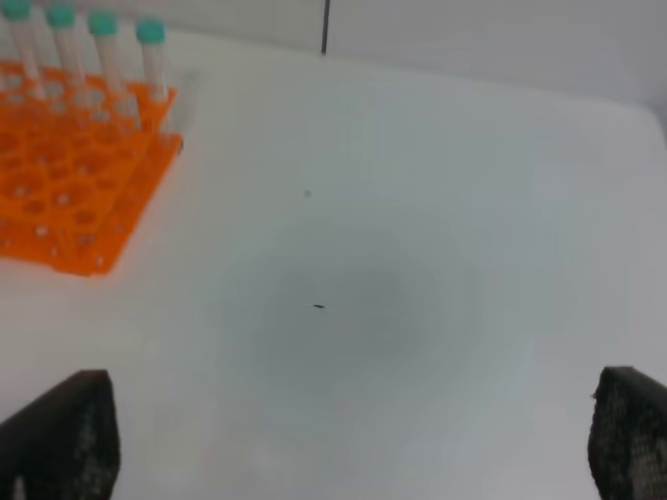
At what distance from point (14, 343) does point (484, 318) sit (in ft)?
1.09

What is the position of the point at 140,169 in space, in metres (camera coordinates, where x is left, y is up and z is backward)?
(0.162, 0.068, -0.530)

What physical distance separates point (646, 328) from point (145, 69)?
441mm

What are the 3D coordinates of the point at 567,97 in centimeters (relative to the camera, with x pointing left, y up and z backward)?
(-24.8, 16.4, -68.5)

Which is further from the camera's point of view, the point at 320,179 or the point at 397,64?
the point at 397,64

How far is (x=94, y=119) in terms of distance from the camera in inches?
20.23

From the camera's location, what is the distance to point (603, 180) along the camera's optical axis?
1.967 ft

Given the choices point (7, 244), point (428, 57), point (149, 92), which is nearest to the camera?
point (7, 244)

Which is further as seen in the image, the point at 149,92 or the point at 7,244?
the point at 149,92

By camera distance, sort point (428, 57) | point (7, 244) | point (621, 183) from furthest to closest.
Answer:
1. point (428, 57)
2. point (621, 183)
3. point (7, 244)

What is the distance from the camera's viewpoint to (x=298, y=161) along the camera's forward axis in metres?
0.58

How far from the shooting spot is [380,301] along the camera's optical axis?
0.48 m

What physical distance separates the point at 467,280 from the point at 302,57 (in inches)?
12.98

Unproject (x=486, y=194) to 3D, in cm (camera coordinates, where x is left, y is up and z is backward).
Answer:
(-13.5, 5.1, -57.3)

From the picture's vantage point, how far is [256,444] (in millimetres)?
401

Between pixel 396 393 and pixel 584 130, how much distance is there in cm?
37.2

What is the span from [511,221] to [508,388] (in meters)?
0.17

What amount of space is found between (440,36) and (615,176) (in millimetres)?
227

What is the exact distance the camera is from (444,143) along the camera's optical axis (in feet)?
2.02

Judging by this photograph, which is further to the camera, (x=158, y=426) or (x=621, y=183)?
(x=621, y=183)

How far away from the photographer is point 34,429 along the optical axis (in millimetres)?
92

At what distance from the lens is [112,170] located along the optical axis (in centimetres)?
48.0

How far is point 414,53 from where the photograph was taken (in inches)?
27.07
